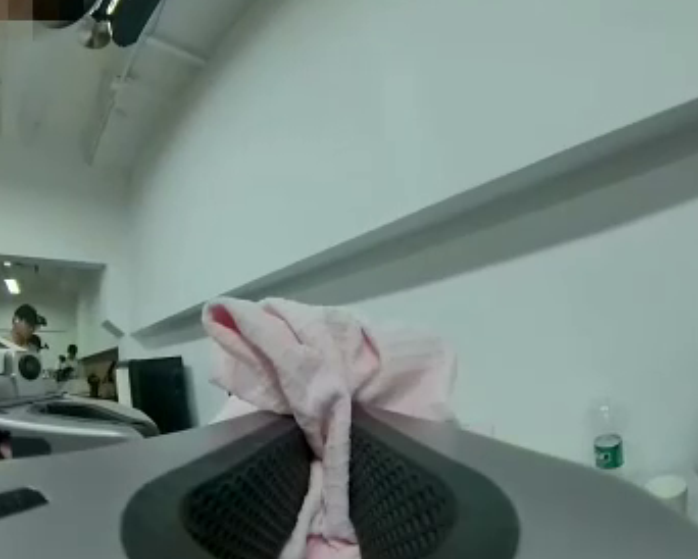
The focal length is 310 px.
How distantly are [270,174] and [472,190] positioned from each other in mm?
766

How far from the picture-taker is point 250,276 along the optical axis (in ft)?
3.821

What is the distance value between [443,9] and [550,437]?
1176 millimetres

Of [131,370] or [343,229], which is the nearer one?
[343,229]

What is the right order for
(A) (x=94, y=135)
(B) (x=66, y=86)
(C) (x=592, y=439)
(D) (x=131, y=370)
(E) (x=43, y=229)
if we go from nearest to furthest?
(C) (x=592, y=439)
(D) (x=131, y=370)
(B) (x=66, y=86)
(E) (x=43, y=229)
(A) (x=94, y=135)

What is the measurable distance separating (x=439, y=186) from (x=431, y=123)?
0.174 meters

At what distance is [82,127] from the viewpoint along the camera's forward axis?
2056 millimetres

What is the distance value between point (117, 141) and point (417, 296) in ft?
9.583

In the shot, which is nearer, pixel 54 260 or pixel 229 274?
pixel 229 274

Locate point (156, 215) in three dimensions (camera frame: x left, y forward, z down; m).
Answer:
(1.382, 1.951, -0.452)

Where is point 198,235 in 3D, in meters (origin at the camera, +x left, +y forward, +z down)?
(0.776, 1.482, -0.223)

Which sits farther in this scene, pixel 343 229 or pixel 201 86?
pixel 201 86

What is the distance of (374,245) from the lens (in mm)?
952

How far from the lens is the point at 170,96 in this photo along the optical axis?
1.914 metres

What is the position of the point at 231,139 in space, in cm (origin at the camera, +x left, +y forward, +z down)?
(55.8, 132.8, -66.7)

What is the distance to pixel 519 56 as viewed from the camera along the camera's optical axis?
0.573 meters

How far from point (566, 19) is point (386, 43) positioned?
51.3 centimetres

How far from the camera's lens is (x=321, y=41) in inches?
38.46

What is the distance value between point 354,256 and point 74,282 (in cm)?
424.4

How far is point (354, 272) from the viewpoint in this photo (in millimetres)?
1041

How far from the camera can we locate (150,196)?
2.088 m

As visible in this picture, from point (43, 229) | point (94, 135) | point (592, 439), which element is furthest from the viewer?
point (94, 135)

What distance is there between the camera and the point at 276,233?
1072 mm
